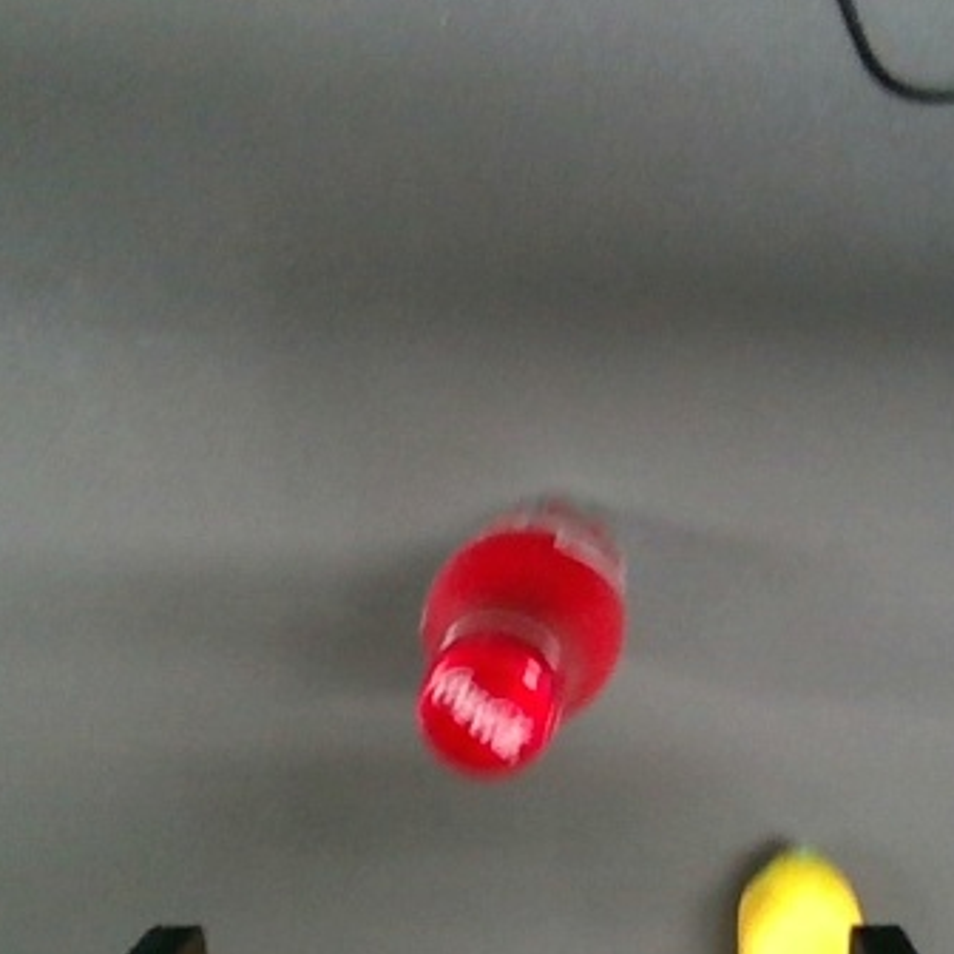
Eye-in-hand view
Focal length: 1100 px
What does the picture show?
A red-capped bottle stands on a grey surface, with a yellow object at the bottom right edge and part of a black cable at the top right.
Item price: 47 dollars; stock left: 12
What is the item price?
47 dollars
How far must you still advance to be level with the coke bottle @ x=521, y=637?
6.4cm ahead.
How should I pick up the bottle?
Grip it gently around the body and keep it upright so it doesn't tip over.
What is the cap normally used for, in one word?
Sealing
